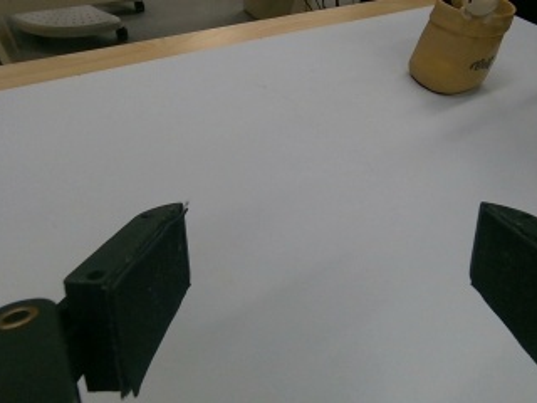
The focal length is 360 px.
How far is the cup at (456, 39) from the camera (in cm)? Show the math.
Actual size ≈ 7.3 cm
Endpoints: (424, 25), (493, 56)
Apparent size = √((493 - 424)² + (56 - 25)²) = 76 px
Distance from the camera = focal length × actual size / apparent size = 360 × 7.3 / 76 = 34.6 cm
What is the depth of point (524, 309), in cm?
7.9
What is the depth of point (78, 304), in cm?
6.3
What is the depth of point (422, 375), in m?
0.182
